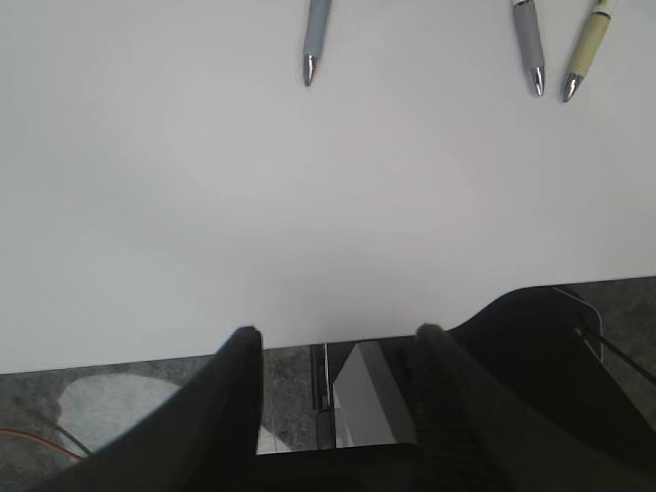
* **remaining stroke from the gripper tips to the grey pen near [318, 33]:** 21.3 cm
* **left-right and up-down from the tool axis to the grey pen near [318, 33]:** left 1.0 cm, then up 7.4 cm
